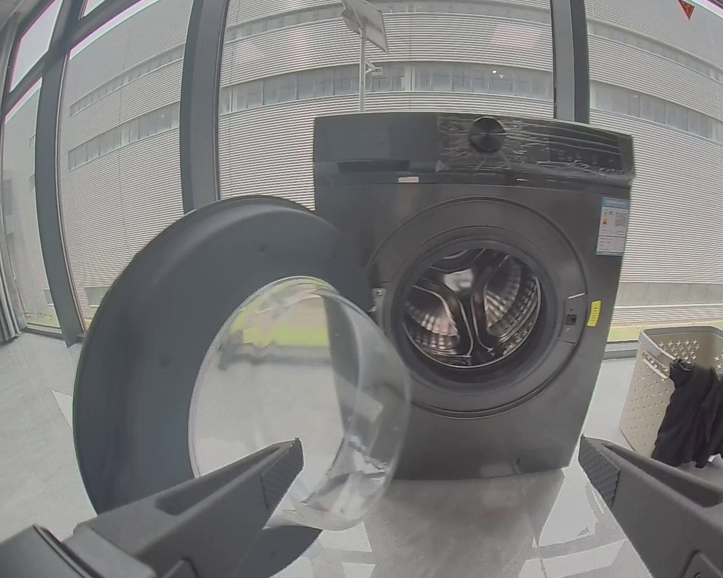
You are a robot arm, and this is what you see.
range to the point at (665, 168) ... 79.3 cm
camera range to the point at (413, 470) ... 65.0 cm
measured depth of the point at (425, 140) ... 43.4 cm
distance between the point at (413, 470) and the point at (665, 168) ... 156.6 cm
